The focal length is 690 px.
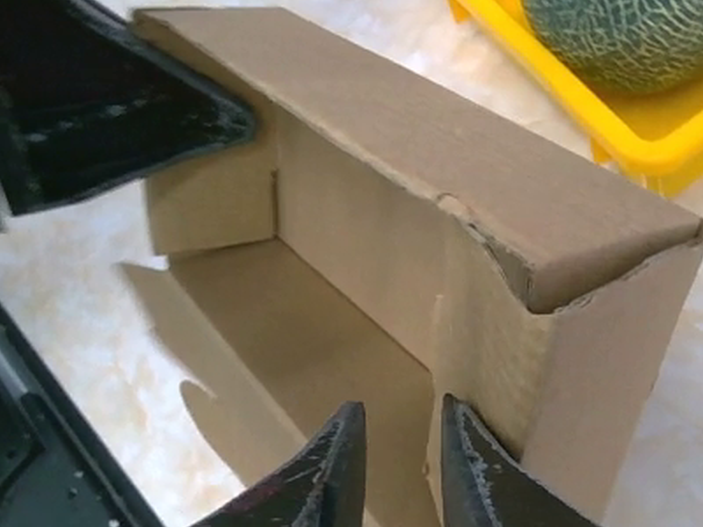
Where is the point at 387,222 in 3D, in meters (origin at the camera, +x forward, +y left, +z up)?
(0.222, -0.012, 0.013)

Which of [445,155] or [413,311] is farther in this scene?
[413,311]

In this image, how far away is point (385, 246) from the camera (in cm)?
22.7

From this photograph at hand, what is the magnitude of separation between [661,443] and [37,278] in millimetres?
436

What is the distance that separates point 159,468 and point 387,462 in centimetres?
24.9

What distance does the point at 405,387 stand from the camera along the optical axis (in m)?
0.218

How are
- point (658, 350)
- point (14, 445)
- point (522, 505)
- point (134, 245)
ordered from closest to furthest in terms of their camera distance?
point (522, 505), point (658, 350), point (14, 445), point (134, 245)

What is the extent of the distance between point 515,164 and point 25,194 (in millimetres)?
149

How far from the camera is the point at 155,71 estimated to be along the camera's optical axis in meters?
0.229

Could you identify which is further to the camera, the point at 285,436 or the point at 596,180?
the point at 285,436

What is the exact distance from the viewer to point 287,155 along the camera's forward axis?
0.868 feet

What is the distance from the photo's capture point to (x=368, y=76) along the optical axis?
0.624 feet

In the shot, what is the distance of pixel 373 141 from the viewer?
14.8 cm

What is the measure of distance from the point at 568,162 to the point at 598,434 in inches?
2.35

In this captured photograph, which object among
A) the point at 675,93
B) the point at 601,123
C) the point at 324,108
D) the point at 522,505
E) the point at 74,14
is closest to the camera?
the point at 522,505

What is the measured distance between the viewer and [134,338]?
0.455m

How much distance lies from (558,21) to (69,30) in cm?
21.8

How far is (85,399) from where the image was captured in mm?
449

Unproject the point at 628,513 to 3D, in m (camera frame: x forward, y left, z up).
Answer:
(0.286, -0.123, -0.111)

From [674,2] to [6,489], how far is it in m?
0.458

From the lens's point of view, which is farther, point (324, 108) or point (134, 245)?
point (134, 245)

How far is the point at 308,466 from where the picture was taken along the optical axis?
103 millimetres

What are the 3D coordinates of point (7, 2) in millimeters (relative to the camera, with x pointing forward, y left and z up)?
(197, 90, 68)
